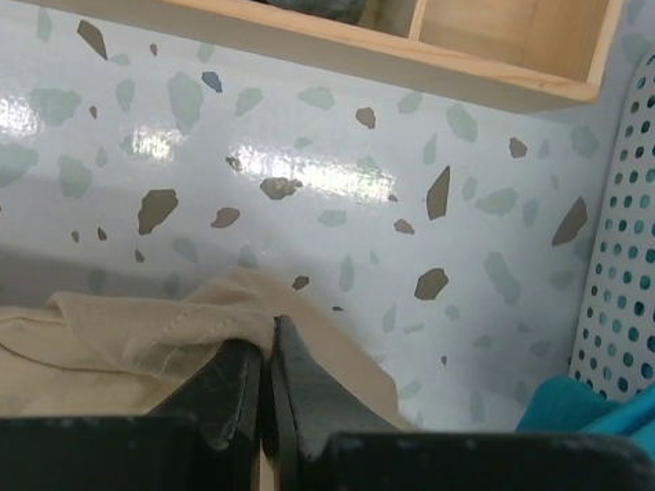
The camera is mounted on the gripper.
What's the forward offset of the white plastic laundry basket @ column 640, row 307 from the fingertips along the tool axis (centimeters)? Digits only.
5

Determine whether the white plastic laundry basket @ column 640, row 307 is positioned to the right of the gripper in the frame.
yep

